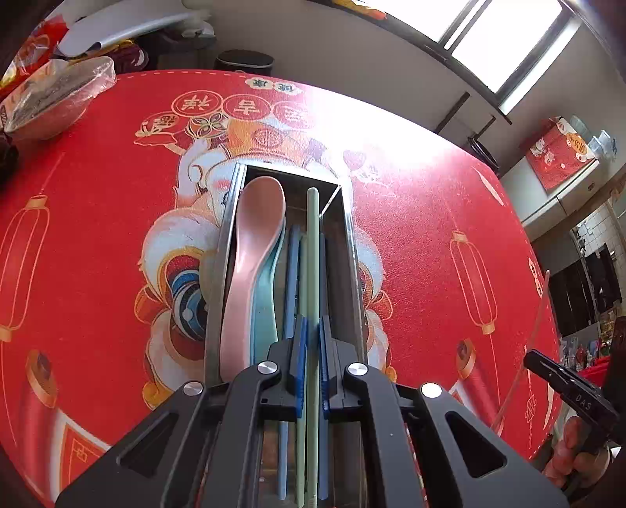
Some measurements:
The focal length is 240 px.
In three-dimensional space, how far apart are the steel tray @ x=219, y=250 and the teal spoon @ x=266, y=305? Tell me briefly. It's about 46 millimetres.
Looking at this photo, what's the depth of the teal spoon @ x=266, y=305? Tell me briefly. I'd say 151 millimetres.
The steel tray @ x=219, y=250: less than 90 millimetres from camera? No
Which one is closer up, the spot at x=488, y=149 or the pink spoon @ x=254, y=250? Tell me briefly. The pink spoon @ x=254, y=250 is in front.
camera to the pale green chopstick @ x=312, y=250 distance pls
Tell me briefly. 140 millimetres, roughly.
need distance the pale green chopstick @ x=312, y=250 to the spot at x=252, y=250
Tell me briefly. Roughly 45 millimetres in a straight line.
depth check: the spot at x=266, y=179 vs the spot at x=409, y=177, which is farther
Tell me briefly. The spot at x=409, y=177 is the farther one.
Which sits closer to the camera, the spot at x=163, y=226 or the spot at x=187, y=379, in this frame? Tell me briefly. The closer one is the spot at x=187, y=379.
